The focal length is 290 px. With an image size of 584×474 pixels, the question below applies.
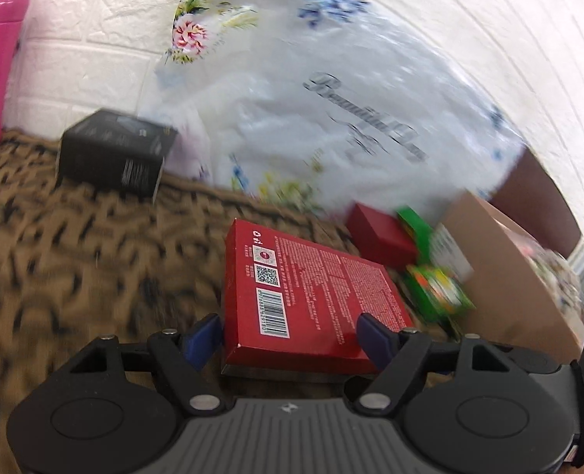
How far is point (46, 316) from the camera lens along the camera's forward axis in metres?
0.10

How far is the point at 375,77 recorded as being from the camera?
27.4 centimetres

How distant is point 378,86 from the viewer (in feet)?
0.92

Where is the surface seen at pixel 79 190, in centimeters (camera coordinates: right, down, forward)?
(-16.0, -3.7, 17.2)

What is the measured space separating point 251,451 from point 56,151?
0.940 ft

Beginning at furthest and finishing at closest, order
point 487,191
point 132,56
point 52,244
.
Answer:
point 487,191
point 132,56
point 52,244

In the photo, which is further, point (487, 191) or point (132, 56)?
point (487, 191)

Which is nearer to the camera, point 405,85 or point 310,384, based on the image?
point 310,384

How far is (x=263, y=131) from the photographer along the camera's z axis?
309 millimetres

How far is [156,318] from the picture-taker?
0.14 meters

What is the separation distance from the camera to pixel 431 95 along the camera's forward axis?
287mm

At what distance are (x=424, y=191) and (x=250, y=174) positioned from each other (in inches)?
9.35

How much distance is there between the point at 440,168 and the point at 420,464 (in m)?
0.39

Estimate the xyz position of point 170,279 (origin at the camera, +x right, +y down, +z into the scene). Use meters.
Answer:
(-0.072, 0.025, 0.159)

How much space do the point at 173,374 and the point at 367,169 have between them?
332mm

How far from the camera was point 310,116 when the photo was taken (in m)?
0.30

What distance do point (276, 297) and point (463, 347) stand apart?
0.09m

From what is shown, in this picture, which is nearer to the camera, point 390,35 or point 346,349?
point 346,349

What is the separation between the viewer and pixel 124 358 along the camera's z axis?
78 millimetres

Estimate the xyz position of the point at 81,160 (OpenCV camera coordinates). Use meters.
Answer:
(-0.175, -0.066, 0.187)

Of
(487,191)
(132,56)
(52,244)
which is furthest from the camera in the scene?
(487,191)

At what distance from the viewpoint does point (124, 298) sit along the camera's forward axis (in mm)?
135

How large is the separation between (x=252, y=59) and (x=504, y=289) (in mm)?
358
